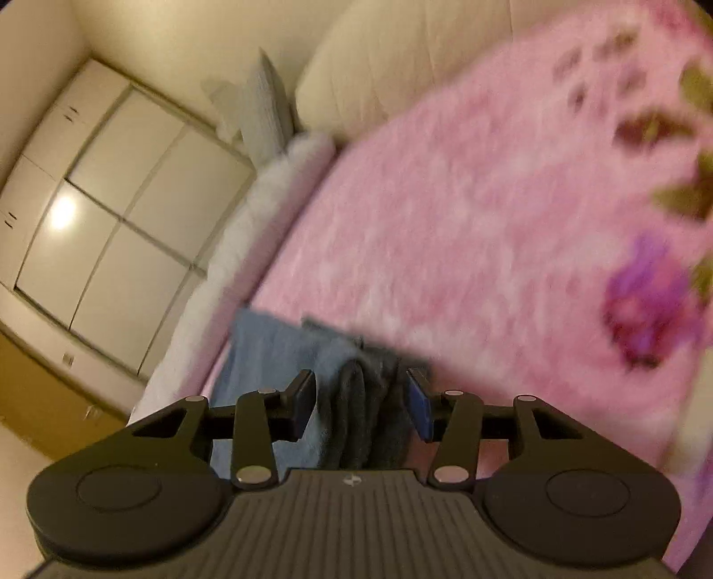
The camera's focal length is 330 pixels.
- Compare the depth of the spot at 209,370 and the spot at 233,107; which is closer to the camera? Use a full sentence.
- Between the spot at 209,370 and the spot at 233,107, the one more in the foreground is the spot at 209,370.
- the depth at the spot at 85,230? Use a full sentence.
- The depth of the spot at 85,230 is 162 cm.
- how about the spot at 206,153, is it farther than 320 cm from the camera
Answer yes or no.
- No.
